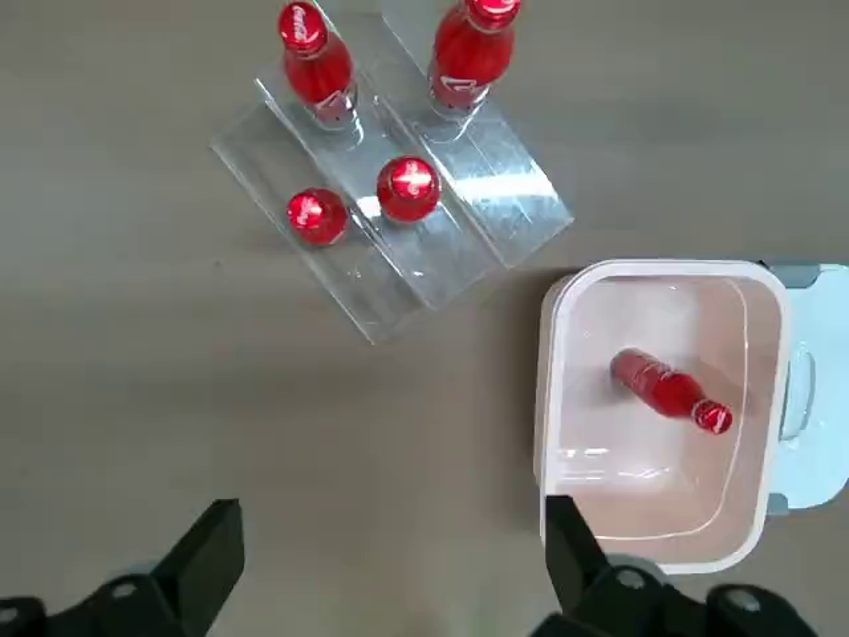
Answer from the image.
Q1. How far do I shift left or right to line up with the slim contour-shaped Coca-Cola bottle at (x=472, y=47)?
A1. Roughly 3.6 cm right for the slim contour-shaped Coca-Cola bottle at (x=472, y=47).

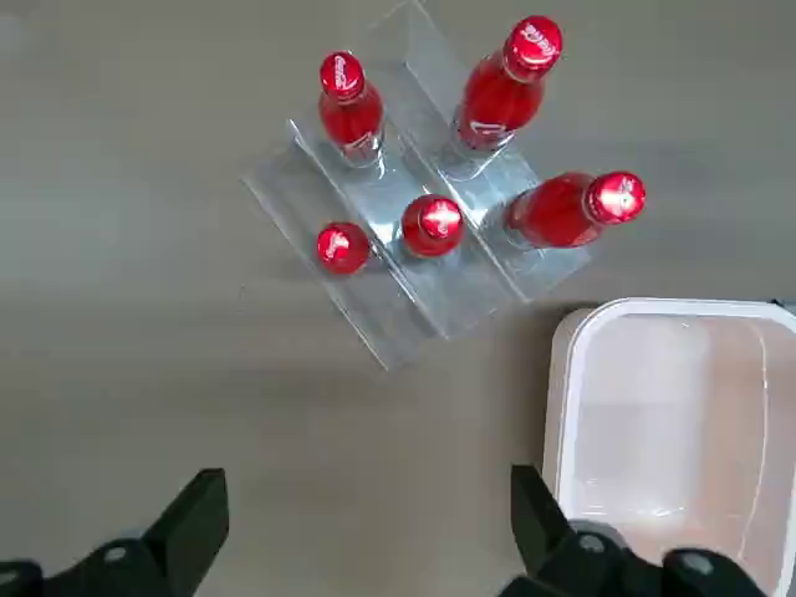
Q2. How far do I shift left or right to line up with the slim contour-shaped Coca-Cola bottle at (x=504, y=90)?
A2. Roughly 7.2 cm right for the slim contour-shaped Coca-Cola bottle at (x=504, y=90).

